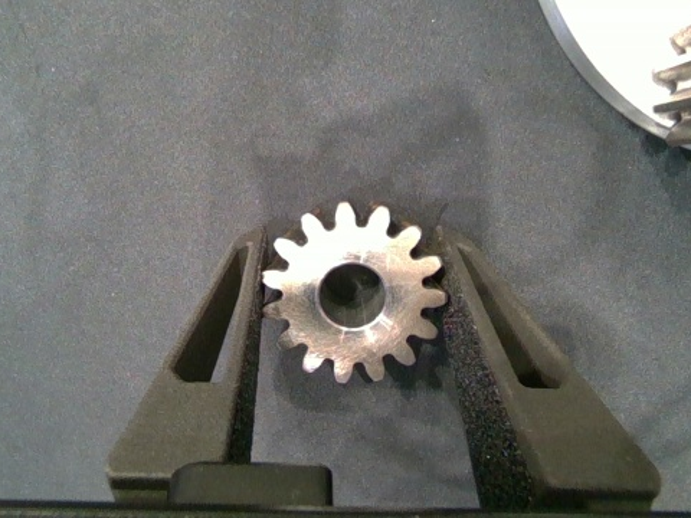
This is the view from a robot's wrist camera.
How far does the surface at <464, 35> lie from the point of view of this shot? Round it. 12 cm
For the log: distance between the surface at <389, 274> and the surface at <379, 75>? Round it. 5 cm
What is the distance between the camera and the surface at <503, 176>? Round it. 13 cm
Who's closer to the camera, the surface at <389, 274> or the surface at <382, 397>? the surface at <389, 274>
